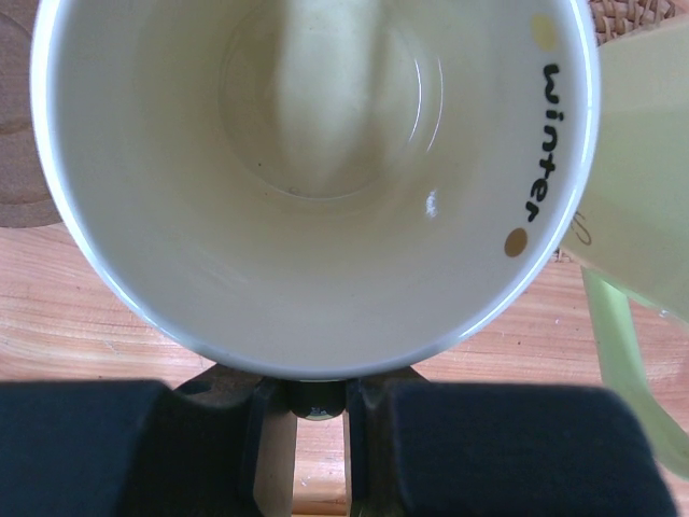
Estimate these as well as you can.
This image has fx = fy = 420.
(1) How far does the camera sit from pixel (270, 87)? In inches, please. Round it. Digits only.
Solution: 6
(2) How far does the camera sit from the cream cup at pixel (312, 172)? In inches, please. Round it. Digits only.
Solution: 6
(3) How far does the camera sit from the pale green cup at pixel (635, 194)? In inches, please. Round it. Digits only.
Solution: 4
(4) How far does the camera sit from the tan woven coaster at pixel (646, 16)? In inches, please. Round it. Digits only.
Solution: 6
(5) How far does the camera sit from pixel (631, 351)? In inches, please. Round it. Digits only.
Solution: 5
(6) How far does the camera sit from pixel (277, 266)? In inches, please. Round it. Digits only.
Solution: 4
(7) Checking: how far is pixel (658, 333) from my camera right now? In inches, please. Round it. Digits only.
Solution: 8
